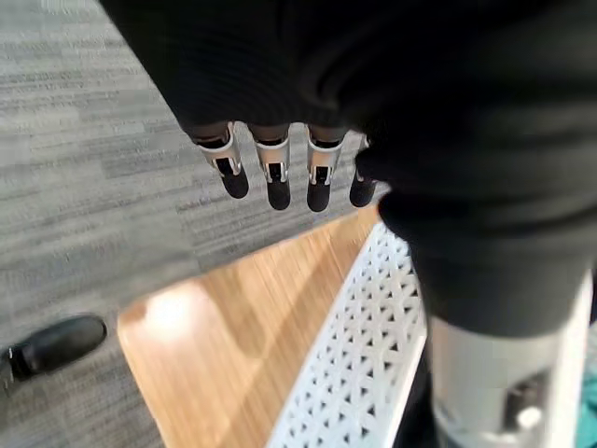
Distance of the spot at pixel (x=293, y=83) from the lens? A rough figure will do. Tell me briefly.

Looks like 7 cm.

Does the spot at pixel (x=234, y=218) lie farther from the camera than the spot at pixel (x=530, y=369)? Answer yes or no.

yes

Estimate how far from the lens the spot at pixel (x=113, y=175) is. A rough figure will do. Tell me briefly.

About 54 cm from the camera.

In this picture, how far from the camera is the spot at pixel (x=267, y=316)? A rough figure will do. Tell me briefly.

The camera is 20 cm from the spot at pixel (x=267, y=316).

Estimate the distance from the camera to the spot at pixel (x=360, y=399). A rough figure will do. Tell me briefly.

About 14 cm from the camera.

